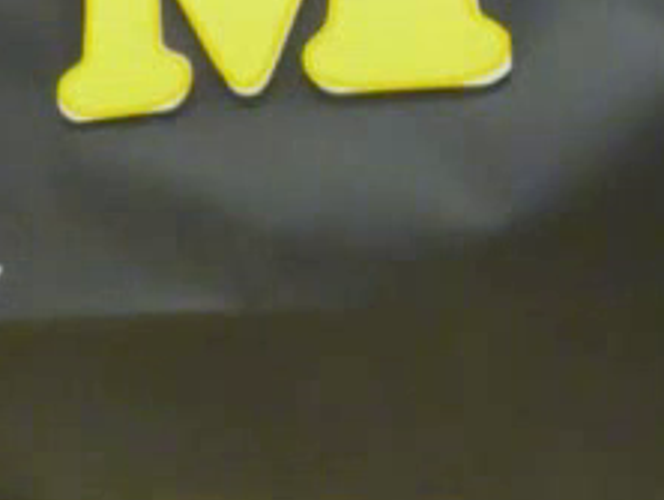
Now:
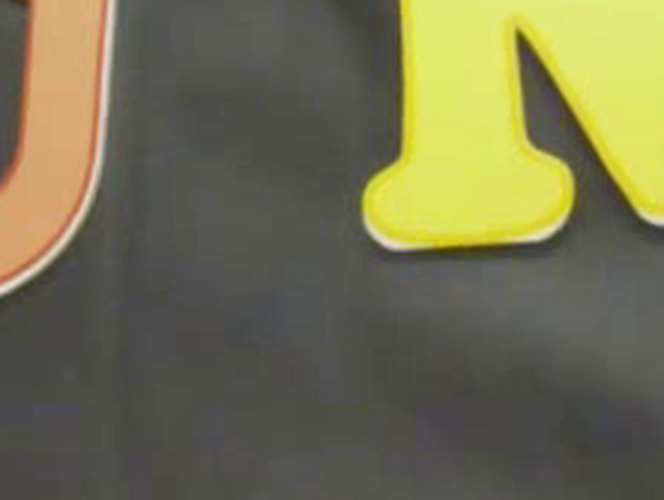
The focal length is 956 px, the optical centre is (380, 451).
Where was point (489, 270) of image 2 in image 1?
[142, 132]
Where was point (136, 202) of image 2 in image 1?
out of view
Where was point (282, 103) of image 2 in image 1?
[13, 26]
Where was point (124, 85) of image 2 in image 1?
out of view
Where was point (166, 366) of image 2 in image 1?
out of view
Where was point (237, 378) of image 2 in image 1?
out of view
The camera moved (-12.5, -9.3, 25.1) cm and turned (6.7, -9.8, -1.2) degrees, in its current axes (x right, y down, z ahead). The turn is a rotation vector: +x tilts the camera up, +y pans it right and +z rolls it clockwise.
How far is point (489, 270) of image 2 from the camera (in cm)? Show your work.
In image 1: (142, 132)
Lens distortion: too large to triangulate
Depth by eye ≈ 50.6 cm
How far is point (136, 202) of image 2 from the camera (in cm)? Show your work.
In image 1: out of view, so can't triangulate
Depth by eye ≈ 57.1 cm
